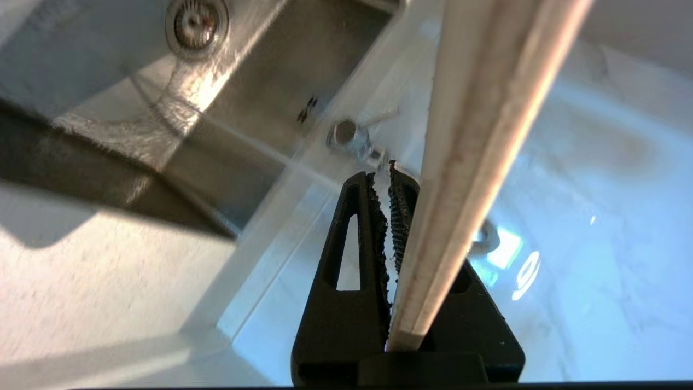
Could you check which is nearer to the camera, the sink drain @ <196, 22> or the spot at <136, 358>?
1: the sink drain @ <196, 22>
2: the spot at <136, 358>
2: the spot at <136, 358>
Do you think the spot at <647, 33> or the spot at <146, 42> is closer to the camera?
1: the spot at <647, 33>
2: the spot at <146, 42>
2: the spot at <146, 42>
How much distance separates the camera from the spot at <316, 153>?
1: 94 cm
2: 64 cm
3: 44 cm
2: 64 cm
What's the depth of the spot at <575, 254> in this frame?
1: 113 cm
2: 374 cm
3: 205 cm
4: 62 cm
4: 62 cm
